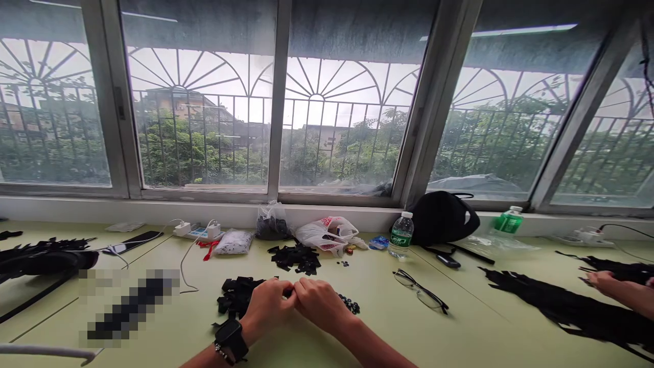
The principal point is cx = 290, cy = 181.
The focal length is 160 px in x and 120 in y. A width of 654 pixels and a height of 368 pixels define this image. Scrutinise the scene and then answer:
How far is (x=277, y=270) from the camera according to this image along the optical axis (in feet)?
1.65

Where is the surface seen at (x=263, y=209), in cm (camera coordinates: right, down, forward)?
(-11.0, 15.5, 65.8)

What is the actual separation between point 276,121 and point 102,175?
936mm

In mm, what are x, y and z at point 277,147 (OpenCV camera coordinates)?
(-61, -208, 749)

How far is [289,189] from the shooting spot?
114.7 centimetres

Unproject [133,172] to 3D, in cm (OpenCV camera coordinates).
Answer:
(-77.4, -5.2, 78.5)

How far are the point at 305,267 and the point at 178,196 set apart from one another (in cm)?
73.4

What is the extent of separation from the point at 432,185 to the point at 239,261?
1248mm

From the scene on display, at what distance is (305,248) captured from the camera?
0.62 m

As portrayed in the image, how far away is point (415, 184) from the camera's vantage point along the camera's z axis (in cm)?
80.6

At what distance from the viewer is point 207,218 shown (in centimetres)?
111.1

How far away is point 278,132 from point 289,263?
68.4cm

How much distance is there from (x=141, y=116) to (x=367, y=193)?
373.24 inches

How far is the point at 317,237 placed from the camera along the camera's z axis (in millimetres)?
606

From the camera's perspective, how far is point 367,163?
2.09 meters

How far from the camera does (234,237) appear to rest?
0.62 meters

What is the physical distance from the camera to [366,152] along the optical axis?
7.874 feet

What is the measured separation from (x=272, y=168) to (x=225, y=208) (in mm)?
605
